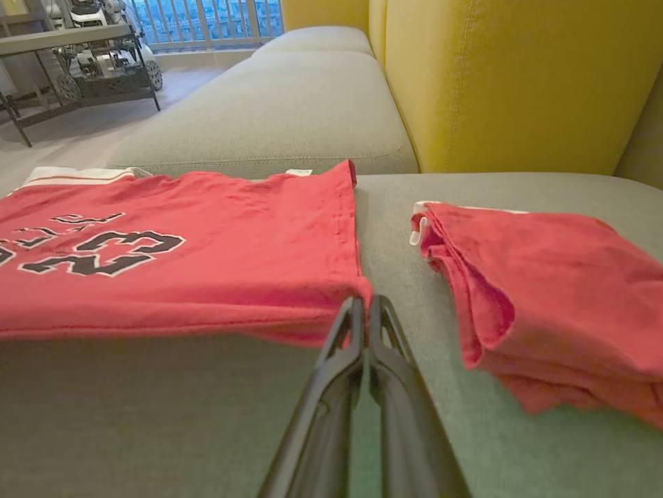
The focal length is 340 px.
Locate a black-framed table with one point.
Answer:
(50, 41)

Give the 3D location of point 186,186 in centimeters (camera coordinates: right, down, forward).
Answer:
(-14.1, -6.0, 35.1)

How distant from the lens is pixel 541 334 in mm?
125

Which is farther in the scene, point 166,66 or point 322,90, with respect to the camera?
point 166,66

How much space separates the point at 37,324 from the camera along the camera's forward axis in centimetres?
17.7

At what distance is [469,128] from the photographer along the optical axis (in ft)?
1.638

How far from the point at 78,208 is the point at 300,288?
10.52 inches

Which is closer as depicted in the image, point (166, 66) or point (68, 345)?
point (68, 345)

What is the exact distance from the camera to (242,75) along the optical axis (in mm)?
996

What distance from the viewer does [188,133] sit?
639 millimetres

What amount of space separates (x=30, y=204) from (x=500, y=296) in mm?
408

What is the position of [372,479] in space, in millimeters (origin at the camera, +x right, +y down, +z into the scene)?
(17, 99, 138)

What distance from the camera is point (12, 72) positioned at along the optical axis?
2.438 meters

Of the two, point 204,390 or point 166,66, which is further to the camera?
point 166,66

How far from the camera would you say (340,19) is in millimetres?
2436

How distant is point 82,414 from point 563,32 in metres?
0.598

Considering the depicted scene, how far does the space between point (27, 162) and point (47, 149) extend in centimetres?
16.2

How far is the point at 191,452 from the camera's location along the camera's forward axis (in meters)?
0.158
